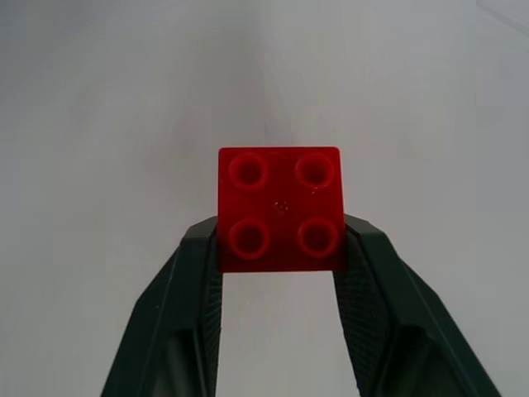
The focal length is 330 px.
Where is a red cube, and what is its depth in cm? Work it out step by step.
Position in the image: (282, 223)
Edges: (218, 209), (343, 209)
Size in pixels = 343 - 218 = 125 px
True size ~ 3.1 cm
Depth = focal length * true size / size in pixels = 330 * 3.1 / 125 = 8.2 cm
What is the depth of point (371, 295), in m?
0.065
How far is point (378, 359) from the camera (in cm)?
6.4
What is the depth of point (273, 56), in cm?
20.3
